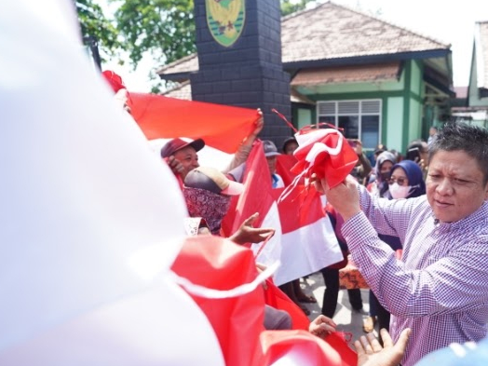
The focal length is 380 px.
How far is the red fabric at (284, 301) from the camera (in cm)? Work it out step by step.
Endpoints: (264, 287), (307, 330)
Real size ~ 22.4 cm
Apparent size = sqrt((307 - 264)**2 + (330 - 287)**2) = 61 px
Distance = focal length * real size / apparent size = 380 * 22.4 / 61 = 139.5 cm
